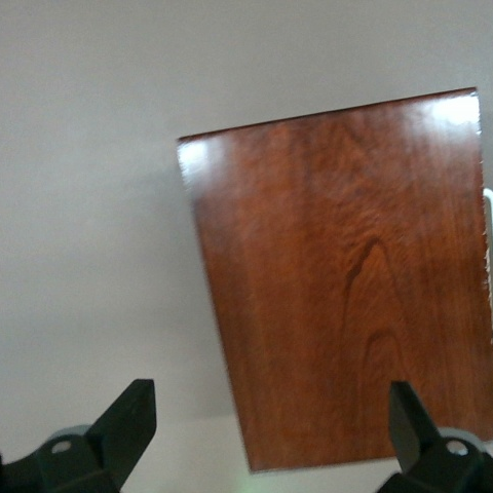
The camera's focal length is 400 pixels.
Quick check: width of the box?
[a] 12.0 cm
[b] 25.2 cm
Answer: b
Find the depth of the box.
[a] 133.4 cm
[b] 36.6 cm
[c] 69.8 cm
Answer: b
